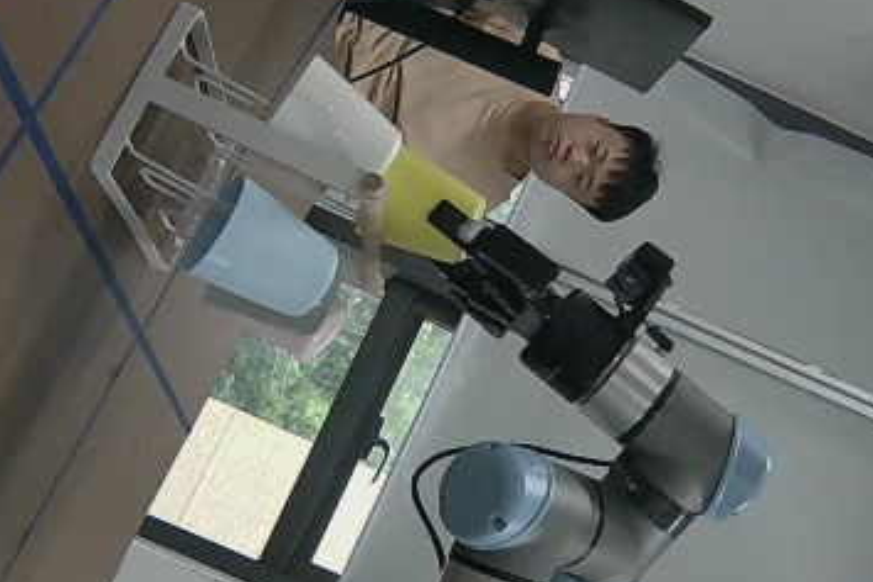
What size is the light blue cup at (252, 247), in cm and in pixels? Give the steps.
True size ≈ 9.1 cm
Endpoints: (208, 219), (326, 294)
Apparent size = √((326 − 208)² + (294 − 219)²) = 140 px
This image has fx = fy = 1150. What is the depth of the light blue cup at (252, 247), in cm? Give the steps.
Depth = focal length × true size ÷ apparent size = 1150 × 9.1 ÷ 140 = 74.8 cm
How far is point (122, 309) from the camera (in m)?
0.921
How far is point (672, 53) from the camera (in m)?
1.175
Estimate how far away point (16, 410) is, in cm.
78.9
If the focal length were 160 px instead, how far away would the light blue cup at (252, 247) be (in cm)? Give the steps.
Depth = focal length × true size ÷ apparent size = 160 × 9.1 ÷ 140 = 10.4 cm
